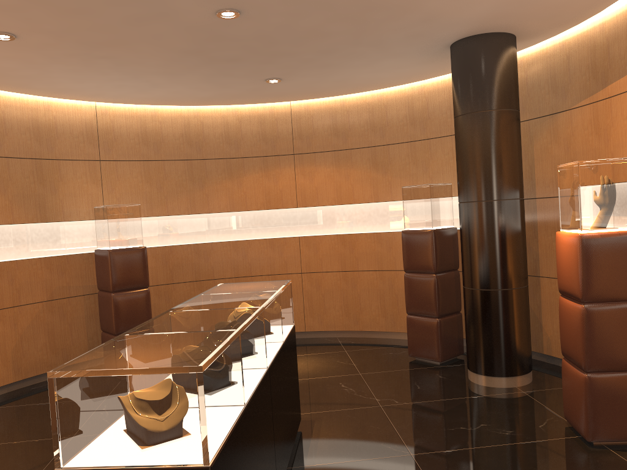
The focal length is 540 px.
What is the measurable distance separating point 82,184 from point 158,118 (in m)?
1.33

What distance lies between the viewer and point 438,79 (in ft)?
21.9

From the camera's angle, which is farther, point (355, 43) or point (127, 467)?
point (355, 43)

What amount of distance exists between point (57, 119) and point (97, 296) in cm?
221

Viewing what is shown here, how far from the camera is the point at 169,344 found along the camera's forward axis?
2364 mm

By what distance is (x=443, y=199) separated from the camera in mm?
6069

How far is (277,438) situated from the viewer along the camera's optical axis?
11.0 ft

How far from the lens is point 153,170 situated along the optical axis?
723 cm

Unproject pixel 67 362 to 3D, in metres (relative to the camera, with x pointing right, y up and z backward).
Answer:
(-0.98, -0.51, -2.17)

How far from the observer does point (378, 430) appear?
14.2 ft

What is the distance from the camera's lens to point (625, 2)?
4.44 metres

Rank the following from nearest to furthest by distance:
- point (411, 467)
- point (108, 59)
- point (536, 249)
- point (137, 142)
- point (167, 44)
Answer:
point (411, 467), point (167, 44), point (108, 59), point (536, 249), point (137, 142)

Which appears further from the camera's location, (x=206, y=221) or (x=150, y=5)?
(x=206, y=221)

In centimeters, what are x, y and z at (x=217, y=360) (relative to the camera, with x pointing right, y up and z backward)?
(-39, -50, -218)

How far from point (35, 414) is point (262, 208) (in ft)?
12.3

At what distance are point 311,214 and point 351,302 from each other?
1.34 metres

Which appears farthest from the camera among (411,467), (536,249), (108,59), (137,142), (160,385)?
(137,142)

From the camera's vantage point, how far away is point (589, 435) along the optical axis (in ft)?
12.4

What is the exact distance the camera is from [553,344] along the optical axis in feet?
18.6

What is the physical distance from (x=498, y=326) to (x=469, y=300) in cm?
36

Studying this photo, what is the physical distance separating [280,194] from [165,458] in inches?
227

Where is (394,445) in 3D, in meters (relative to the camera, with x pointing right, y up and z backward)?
(0.60, -1.56, -4.03)

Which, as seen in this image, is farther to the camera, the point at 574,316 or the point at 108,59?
the point at 108,59
